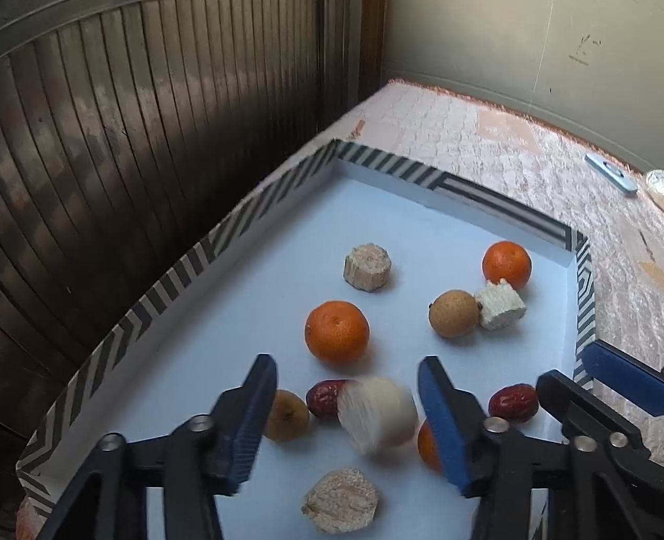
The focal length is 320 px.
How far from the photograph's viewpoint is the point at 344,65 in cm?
59.4

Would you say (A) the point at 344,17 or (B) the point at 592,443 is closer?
(B) the point at 592,443

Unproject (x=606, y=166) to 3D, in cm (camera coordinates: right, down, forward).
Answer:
(41.6, -16.7, 33.5)

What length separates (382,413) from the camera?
0.104m

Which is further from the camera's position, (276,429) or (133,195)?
(133,195)

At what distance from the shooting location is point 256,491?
0.383 ft

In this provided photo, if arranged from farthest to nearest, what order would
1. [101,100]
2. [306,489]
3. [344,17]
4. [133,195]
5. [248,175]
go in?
[344,17], [248,175], [133,195], [101,100], [306,489]

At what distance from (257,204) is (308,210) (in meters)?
0.051

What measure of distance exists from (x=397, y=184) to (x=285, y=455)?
21.4 centimetres

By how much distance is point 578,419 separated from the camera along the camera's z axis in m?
0.080

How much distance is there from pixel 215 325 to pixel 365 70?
67.9 cm

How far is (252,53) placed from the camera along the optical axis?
347 millimetres

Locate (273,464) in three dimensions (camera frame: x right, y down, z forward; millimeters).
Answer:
(-28, 89, 126)

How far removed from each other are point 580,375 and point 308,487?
0.492 feet

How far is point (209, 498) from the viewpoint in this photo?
0.175 feet

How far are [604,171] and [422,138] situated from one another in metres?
0.300

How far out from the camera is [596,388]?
14.2 cm

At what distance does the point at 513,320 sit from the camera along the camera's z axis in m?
0.163

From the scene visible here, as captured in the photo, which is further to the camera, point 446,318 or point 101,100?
point 101,100

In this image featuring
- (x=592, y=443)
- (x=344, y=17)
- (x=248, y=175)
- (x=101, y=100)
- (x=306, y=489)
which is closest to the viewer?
(x=592, y=443)

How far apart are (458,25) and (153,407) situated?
0.830 meters

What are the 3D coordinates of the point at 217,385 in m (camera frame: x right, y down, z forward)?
(-0.060, 0.059, 0.152)

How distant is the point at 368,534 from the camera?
104 mm
